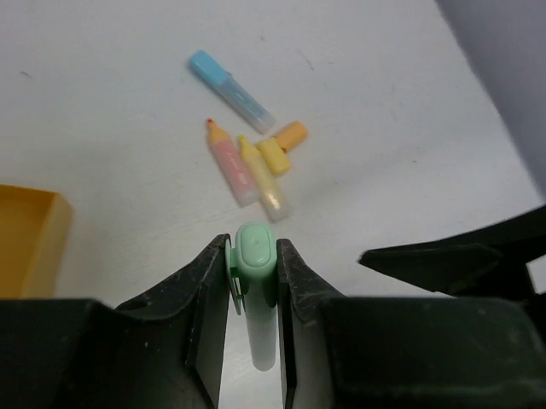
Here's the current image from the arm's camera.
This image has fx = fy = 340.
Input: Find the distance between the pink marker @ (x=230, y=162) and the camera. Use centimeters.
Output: 35.7
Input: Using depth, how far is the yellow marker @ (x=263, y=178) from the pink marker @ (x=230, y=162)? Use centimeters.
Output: 3.9
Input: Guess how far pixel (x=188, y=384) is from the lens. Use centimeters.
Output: 7.6
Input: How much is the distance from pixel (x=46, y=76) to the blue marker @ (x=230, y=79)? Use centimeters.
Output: 18.7
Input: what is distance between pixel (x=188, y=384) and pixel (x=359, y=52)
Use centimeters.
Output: 48.6
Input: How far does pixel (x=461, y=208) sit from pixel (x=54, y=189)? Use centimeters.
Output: 48.7
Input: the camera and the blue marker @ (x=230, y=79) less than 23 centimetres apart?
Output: No
